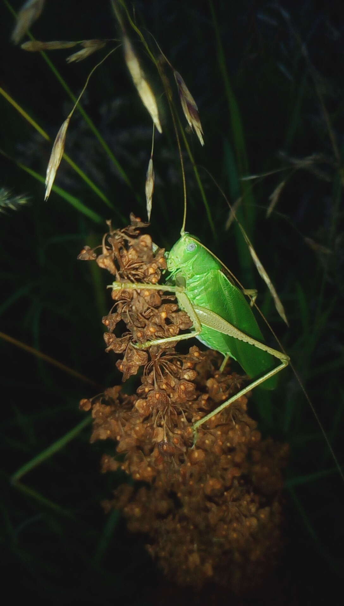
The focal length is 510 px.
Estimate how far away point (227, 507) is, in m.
0.112
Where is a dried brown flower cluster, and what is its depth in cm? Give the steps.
Pixel: (158, 449)
Edge pixels: (110, 228), (240, 592)
Size in the image = sqrt((240 - 110)^2 + (592 - 228)^2) = 387 px
Physical size ≈ 8.5 cm
Distance from the camera = focal length * physical size / size in the image = 510 * 8.5 / 387 = 11.2 cm
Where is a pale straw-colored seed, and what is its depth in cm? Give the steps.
Pixel: (141, 83)
Edge pixels: (123, 38), (162, 131)
Size in the image = sqrt((162 - 123)^2 + (131 - 38)^2) = 101 px
Physical size ≈ 1.8 cm
Distance from the camera = focal length * physical size / size in the image = 510 * 1.8 / 101 = 9.1 cm
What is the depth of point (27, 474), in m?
0.138
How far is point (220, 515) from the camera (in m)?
0.112
